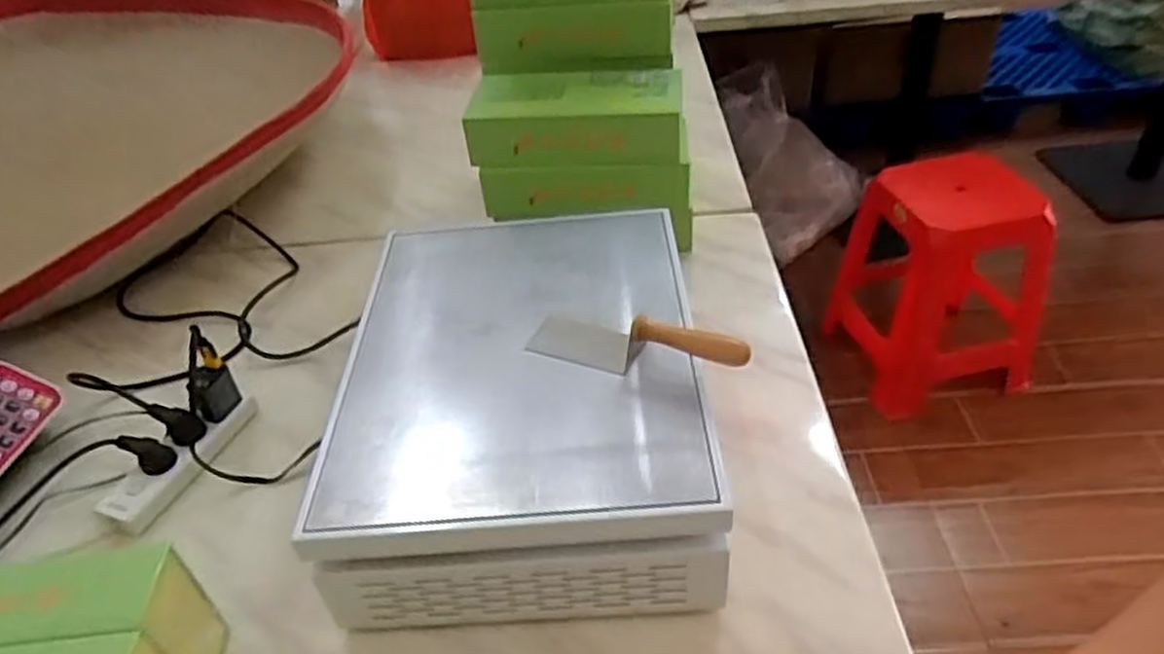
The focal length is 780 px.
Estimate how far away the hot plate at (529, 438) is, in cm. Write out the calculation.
Edges: (297, 515), (731, 515)
True size ≈ 41.2 cm
Size in the image = 731 − 297 = 434 px
Distance from the camera = focal length × true size ÷ size in the image = 780 × 41.2 ÷ 434 = 74.0 cm
